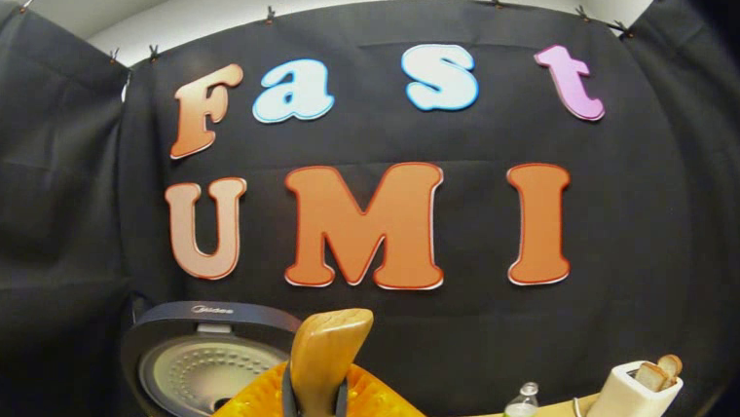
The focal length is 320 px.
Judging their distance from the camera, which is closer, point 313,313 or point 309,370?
point 309,370

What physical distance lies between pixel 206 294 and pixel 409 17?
3.637 feet

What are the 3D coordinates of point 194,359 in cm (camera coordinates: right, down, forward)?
(-16.5, 16.8, 23.5)

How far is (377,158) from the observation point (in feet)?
2.356

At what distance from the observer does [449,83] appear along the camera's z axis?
72.6cm

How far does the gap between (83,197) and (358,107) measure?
89.8 centimetres

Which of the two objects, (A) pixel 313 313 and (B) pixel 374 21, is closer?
(A) pixel 313 313

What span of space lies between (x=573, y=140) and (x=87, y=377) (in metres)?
1.581

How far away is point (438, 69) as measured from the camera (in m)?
0.736

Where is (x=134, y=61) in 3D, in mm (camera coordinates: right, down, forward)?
(-970, -756, 920)

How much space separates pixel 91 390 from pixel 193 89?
117.8 cm

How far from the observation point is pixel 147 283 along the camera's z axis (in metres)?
0.803

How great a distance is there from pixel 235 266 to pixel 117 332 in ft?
1.782

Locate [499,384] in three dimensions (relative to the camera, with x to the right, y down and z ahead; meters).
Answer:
(0.344, 0.475, 0.609)

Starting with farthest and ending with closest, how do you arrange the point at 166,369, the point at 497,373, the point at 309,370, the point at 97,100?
1. the point at 97,100
2. the point at 497,373
3. the point at 166,369
4. the point at 309,370

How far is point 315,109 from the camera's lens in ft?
2.501

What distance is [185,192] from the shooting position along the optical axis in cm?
78.3

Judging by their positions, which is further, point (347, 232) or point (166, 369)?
point (347, 232)

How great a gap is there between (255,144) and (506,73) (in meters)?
0.715

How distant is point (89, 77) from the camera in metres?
0.675

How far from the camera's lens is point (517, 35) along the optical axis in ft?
2.385

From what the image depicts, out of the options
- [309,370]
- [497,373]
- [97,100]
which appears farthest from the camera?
[97,100]

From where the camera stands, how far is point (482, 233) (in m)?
0.667
